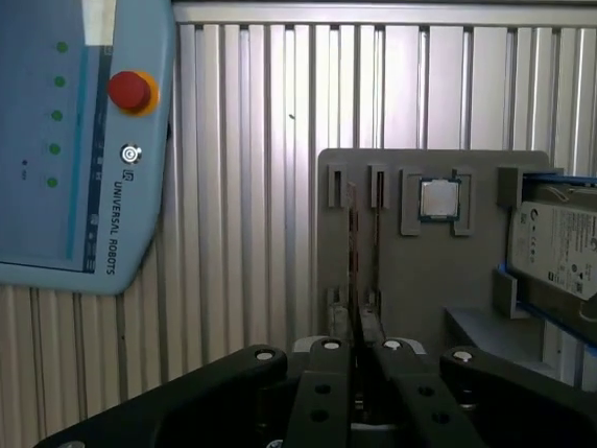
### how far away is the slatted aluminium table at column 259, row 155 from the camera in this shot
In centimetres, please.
36.9 centimetres

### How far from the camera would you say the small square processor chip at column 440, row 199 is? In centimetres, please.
35.4 centimetres

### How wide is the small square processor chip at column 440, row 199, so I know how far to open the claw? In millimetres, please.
34 millimetres

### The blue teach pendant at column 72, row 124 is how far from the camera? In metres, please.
0.336 metres

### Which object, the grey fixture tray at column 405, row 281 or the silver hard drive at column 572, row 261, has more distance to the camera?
The grey fixture tray

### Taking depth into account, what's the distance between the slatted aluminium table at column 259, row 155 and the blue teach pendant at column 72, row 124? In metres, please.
0.154 metres

